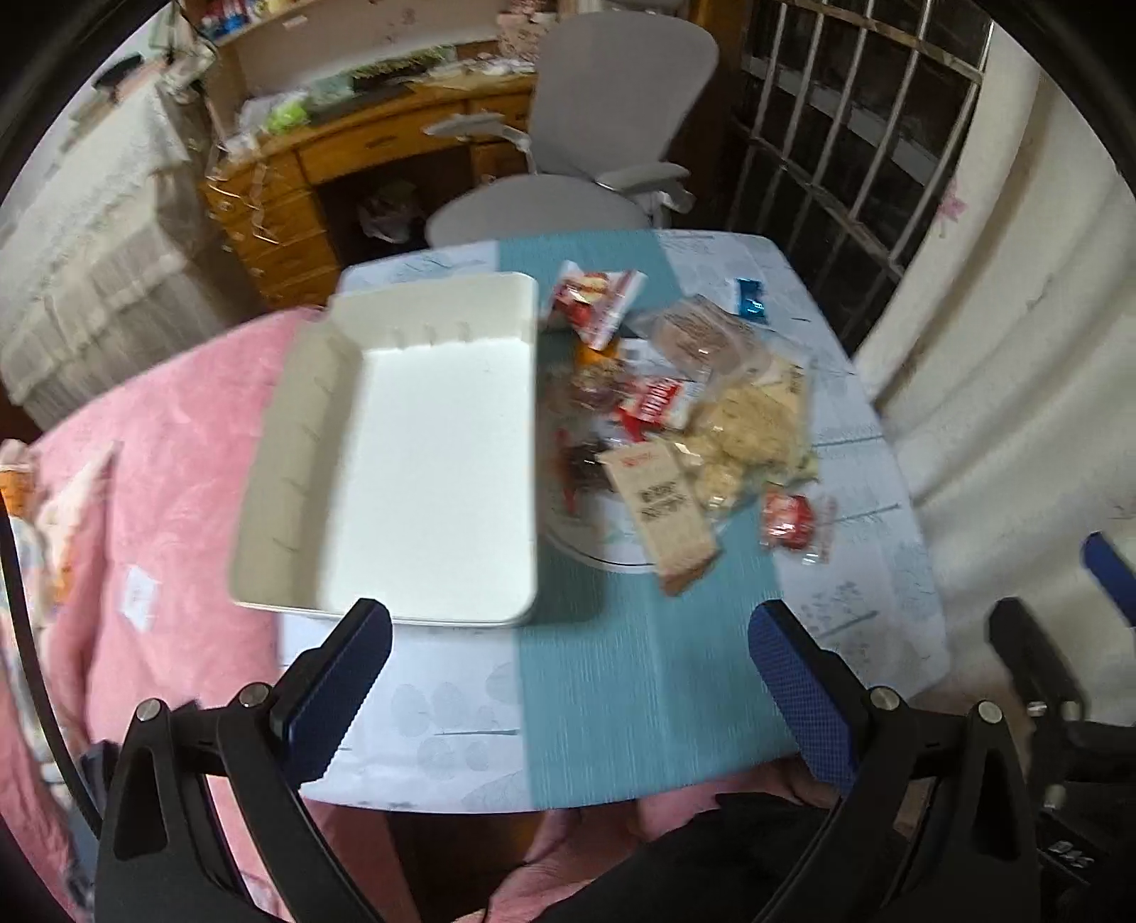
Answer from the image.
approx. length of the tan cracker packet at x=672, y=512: 12.5 cm
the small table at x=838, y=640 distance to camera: 32.0 cm
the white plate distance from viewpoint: 36.1 cm
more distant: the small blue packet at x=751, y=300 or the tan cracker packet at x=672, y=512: the small blue packet
